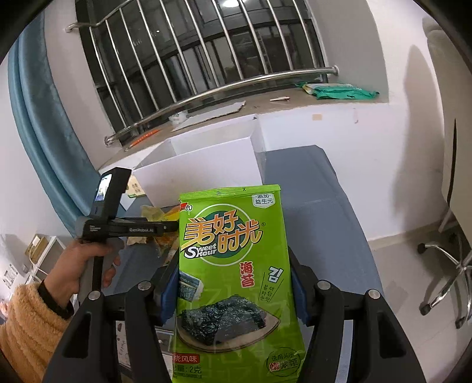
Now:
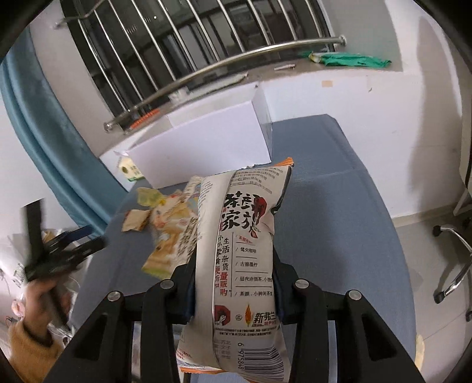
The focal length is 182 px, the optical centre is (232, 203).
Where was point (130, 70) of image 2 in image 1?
[132, 86]
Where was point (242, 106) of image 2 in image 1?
[242, 141]
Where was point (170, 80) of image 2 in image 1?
[171, 101]
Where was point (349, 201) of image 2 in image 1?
[329, 224]
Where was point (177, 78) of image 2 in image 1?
[177, 100]
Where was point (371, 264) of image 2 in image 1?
[346, 275]
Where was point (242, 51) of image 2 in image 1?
[241, 78]
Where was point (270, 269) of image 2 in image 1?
moved
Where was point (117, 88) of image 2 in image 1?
[119, 103]
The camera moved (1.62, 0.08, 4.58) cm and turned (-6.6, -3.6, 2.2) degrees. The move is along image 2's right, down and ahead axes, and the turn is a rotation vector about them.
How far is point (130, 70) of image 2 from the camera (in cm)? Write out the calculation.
Match in image 1: (132, 86)
Lens distortion: too large to triangulate
Estimated depth ≈ 71.8 cm
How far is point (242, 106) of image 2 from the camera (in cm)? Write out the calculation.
Match in image 1: (242, 141)
Lens distortion: too large to triangulate
Estimated depth ≈ 24.7 cm
